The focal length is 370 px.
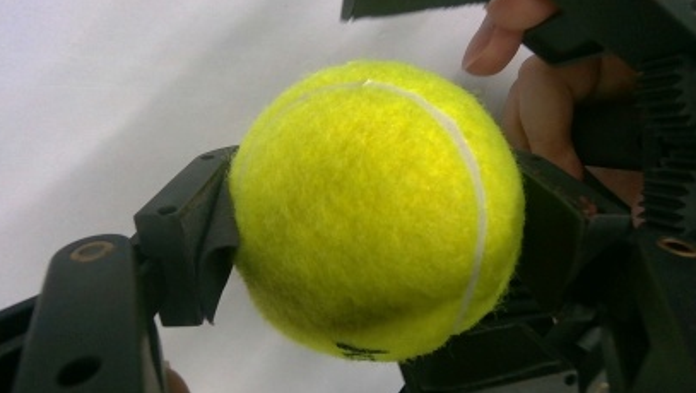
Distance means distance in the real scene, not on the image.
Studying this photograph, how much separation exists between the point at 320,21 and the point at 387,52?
3.4 cm

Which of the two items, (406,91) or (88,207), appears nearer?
(406,91)

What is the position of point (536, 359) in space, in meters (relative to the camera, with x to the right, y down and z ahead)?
(0.050, 0.043, 0.097)

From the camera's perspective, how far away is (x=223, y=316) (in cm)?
15.9

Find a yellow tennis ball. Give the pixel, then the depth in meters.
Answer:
[373, 202], 0.058 meters

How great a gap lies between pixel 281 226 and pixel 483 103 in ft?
0.55

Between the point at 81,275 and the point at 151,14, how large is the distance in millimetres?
117

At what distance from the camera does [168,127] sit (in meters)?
0.14

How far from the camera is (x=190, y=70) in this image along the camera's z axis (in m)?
0.14

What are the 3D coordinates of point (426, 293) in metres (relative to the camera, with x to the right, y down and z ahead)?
(0.013, 0.016, 0.060)

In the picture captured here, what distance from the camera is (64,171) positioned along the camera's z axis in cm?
13.4

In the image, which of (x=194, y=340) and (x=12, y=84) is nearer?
(x=12, y=84)

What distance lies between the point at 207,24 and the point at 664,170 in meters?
0.16

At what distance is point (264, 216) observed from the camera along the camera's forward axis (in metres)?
0.06

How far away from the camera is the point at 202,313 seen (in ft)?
0.24

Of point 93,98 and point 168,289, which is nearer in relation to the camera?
point 168,289

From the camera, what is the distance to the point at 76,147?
0.13 m

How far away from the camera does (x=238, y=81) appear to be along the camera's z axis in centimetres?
15.2
